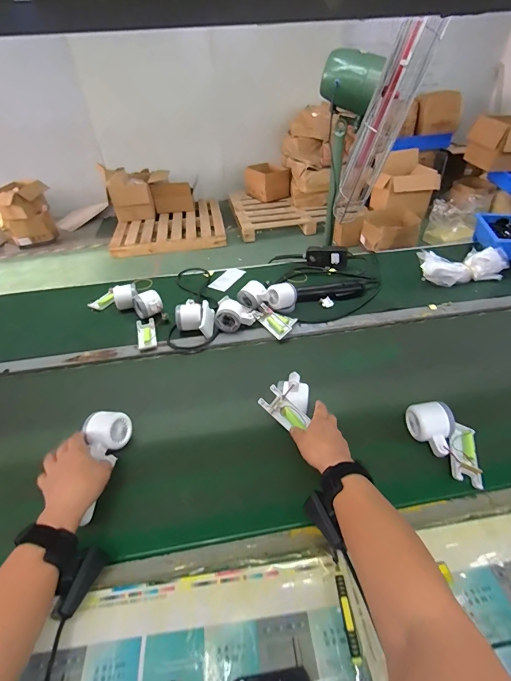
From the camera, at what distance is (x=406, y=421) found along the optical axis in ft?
1.929

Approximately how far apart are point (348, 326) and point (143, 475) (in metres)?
0.530

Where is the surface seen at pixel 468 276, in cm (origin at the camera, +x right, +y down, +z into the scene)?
(55.8, -16.7, 90.8)

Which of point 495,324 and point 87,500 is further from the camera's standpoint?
point 495,324

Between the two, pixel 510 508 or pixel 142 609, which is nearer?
pixel 142 609

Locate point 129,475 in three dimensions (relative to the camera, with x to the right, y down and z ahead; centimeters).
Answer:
(-19.5, 21.1, 53.8)

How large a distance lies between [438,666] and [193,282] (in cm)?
88.3

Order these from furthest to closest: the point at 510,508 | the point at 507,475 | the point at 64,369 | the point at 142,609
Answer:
the point at 64,369
the point at 507,475
the point at 510,508
the point at 142,609

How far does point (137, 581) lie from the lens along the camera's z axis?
42.5cm

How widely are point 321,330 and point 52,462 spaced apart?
0.572m

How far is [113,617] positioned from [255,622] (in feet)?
0.533

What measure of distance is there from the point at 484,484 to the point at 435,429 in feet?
0.312

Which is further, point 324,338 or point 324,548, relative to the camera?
point 324,338

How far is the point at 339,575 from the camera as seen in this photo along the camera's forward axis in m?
0.410

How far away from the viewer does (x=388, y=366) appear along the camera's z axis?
69.9 cm

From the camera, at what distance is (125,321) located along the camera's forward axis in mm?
860

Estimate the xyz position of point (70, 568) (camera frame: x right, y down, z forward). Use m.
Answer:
(-0.201, 0.248, 0.376)

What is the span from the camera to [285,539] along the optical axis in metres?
0.454

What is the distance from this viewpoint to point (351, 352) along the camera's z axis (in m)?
0.741

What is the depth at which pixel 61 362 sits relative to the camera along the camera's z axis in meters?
0.748

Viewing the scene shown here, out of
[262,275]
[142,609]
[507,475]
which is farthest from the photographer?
[262,275]

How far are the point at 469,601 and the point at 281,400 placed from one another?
13.17 inches

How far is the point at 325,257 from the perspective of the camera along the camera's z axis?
3.262ft
